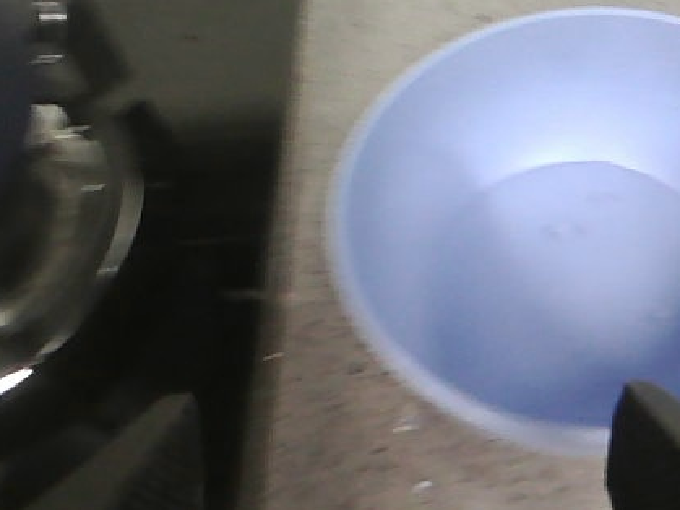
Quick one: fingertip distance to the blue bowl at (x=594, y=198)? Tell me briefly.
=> 20.9 cm away.
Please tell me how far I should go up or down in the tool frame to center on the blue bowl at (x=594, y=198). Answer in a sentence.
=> You'd move 2.6 cm down.
